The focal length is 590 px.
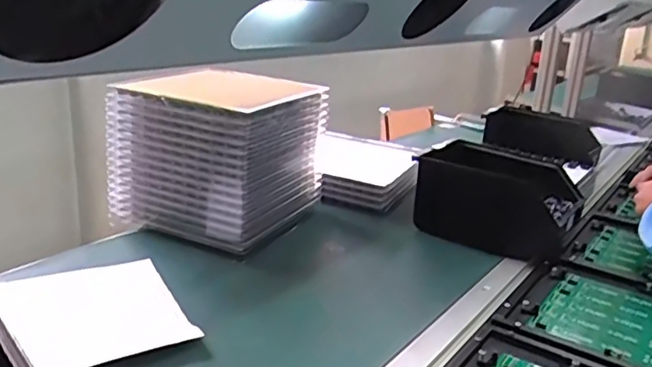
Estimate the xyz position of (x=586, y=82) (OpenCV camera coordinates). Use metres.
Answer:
(0.777, -0.303, 1.767)

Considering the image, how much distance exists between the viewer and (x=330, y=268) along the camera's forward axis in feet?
2.531

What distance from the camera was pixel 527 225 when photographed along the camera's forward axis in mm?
838

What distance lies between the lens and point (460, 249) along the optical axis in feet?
2.741

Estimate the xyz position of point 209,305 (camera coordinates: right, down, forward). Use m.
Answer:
(-0.128, 0.135, 0.650)

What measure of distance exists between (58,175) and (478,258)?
1827mm

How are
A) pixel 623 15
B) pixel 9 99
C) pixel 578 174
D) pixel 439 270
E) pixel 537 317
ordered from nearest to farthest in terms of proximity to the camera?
pixel 537 317 < pixel 439 270 < pixel 578 174 < pixel 623 15 < pixel 9 99

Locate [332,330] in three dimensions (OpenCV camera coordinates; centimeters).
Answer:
(0.7, 16.0, 64.4)

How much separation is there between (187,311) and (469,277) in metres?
0.356

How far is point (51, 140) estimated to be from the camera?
2125 mm

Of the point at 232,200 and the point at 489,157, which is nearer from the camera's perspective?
the point at 232,200

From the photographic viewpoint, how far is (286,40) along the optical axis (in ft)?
1.761

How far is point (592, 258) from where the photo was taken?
0.860m

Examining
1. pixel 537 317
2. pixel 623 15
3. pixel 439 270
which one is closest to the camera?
pixel 537 317

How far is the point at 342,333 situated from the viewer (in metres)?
0.646

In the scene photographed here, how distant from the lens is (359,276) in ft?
2.482

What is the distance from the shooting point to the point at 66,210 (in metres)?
2.246

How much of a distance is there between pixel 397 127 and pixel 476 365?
1.176 m

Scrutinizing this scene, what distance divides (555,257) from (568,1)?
0.451 metres

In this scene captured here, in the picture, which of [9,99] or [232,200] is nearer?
[232,200]

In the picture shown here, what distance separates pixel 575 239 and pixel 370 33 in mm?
431

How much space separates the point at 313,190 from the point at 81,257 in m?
0.356

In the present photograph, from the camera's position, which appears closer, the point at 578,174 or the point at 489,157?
the point at 489,157
